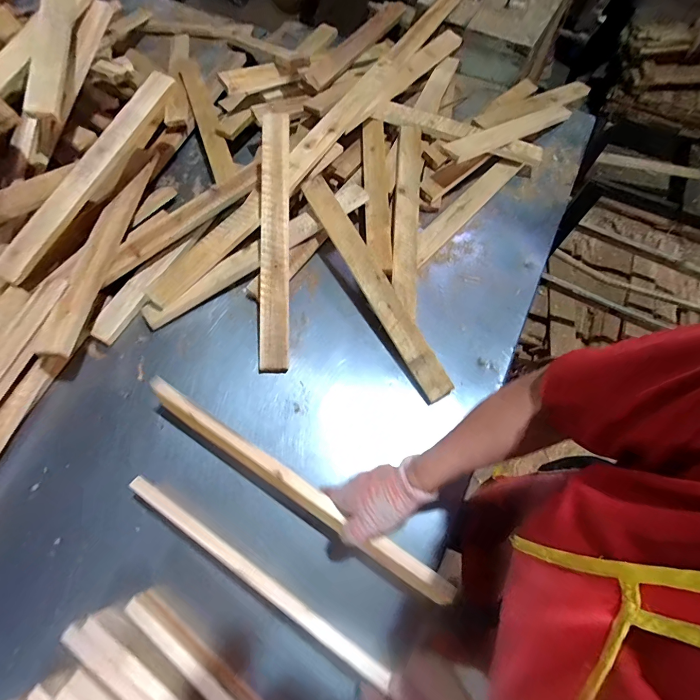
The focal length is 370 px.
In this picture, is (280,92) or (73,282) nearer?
(73,282)

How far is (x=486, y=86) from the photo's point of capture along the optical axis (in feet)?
3.83

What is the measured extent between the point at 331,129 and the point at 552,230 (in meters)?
0.57

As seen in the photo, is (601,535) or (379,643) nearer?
(601,535)

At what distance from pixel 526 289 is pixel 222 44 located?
1.29 m

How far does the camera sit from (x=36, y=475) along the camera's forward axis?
1.873ft

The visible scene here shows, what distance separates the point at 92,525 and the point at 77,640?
0.15 metres

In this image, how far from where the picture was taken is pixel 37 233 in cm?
63.3

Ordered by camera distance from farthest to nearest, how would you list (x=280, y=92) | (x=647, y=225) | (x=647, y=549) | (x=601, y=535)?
(x=647, y=225)
(x=280, y=92)
(x=601, y=535)
(x=647, y=549)

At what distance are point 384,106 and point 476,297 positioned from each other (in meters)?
0.53

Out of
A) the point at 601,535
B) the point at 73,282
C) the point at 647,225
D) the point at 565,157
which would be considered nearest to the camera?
the point at 601,535

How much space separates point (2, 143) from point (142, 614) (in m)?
0.94

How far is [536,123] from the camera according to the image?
3.387ft

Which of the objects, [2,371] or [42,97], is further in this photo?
[42,97]

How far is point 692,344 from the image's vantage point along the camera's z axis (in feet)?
0.78

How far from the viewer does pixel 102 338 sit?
2.193 ft

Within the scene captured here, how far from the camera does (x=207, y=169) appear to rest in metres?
0.90

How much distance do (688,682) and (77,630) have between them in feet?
1.93

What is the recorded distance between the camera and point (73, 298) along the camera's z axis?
23.93 inches

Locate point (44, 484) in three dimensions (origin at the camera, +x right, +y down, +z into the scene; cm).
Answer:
(-47.2, 20.8, 56.5)

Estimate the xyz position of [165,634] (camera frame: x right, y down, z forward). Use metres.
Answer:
(-0.226, 0.348, 0.448)

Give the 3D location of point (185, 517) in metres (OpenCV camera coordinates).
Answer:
(-0.226, 0.230, 0.503)

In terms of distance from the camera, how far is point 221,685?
0.43m
